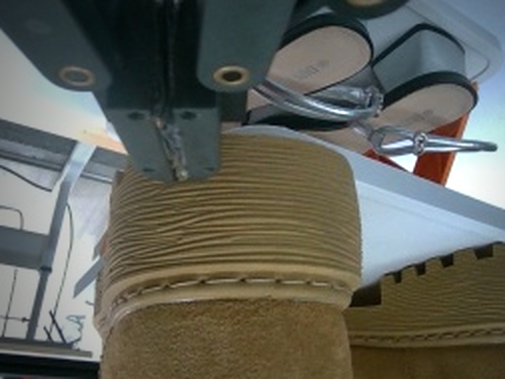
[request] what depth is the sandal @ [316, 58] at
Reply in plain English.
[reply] Measured from the camera, the sandal @ [316, 58] is 26.0 centimeters away.
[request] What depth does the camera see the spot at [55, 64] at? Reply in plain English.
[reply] The estimated depth of the spot at [55, 64] from the camera is 6.3 centimeters.
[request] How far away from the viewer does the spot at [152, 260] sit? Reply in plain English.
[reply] Measured from the camera, the spot at [152, 260] is 11.3 centimeters away.
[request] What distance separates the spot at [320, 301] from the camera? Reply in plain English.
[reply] By my estimate, the spot at [320, 301] is 12.2 centimeters from the camera.
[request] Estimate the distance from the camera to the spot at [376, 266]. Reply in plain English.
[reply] Relative to the camera, the spot at [376, 266] sits at a depth of 26.7 centimeters.
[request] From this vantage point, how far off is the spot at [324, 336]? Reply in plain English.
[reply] Seen from the camera, the spot at [324, 336] lies at a depth of 12.3 centimeters.
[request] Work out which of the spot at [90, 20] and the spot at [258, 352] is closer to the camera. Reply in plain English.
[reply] The nearer to the camera, of the spot at [90, 20] and the spot at [258, 352], is the spot at [90, 20].
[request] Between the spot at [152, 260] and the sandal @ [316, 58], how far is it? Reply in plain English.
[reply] Going straight from the sandal @ [316, 58] to the spot at [152, 260] covers 18.7 centimeters.
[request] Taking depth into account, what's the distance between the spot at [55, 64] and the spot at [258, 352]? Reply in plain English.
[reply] The direct distance between the spot at [55, 64] and the spot at [258, 352] works out to 9.5 centimeters.
